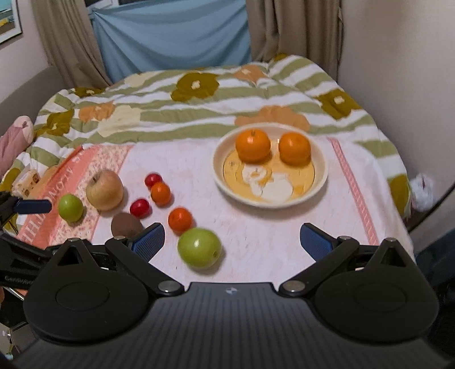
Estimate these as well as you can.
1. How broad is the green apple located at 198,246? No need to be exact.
5 cm
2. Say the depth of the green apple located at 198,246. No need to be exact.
24 cm
